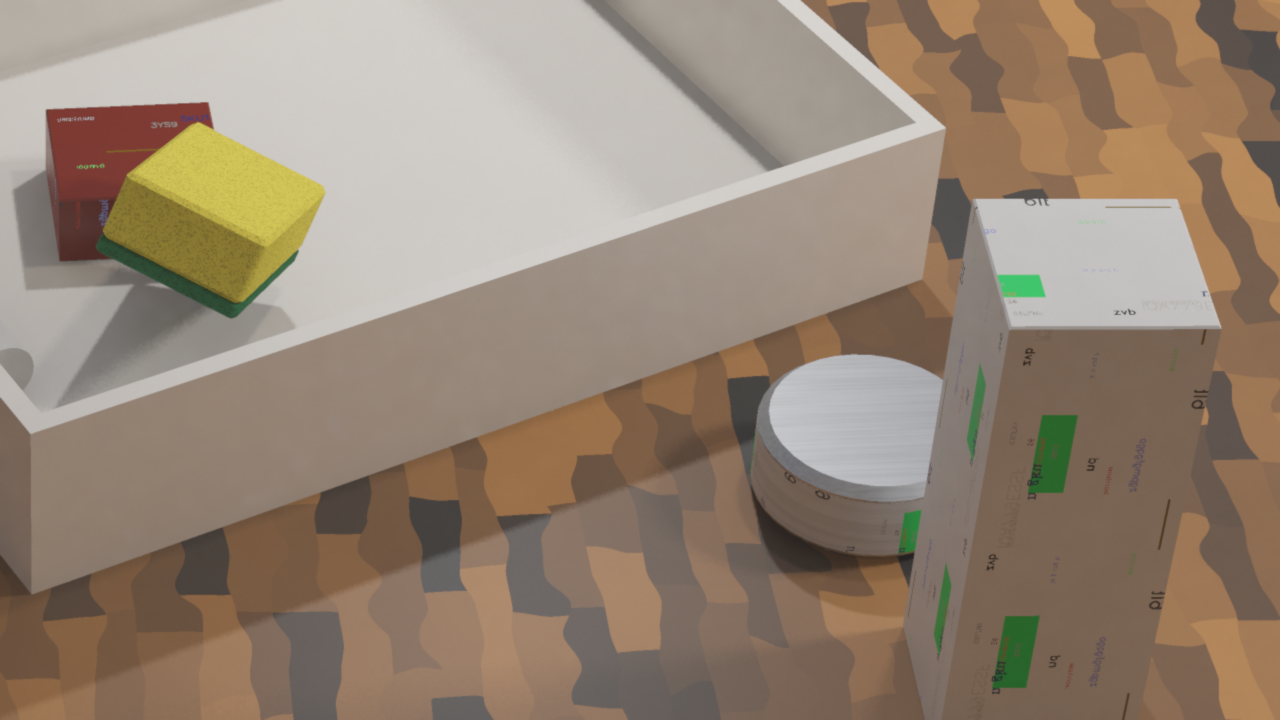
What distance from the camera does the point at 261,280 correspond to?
160.9 centimetres

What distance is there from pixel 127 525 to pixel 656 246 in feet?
0.76

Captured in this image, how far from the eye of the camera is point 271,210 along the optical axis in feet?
5.29

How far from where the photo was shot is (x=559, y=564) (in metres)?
1.58

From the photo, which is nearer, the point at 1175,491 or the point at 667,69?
the point at 1175,491

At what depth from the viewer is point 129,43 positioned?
180.8 cm

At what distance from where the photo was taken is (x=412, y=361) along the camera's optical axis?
5.199 ft

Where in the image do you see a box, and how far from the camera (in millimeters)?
(1059, 459), 1428 millimeters

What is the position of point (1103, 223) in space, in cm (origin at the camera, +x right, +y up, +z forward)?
(15.5, 4.6, 143.9)

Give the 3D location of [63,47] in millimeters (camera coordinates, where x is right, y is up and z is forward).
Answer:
(-241, 131, 1797)

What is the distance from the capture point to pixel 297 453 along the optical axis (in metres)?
1.58

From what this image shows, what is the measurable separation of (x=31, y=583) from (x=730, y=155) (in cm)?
39.0

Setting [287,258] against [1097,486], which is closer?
[1097,486]

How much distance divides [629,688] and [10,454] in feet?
0.77

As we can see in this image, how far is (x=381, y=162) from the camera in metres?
1.76

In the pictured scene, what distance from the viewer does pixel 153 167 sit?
1598 mm

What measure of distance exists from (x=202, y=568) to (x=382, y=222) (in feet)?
0.72

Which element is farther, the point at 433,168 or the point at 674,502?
the point at 433,168
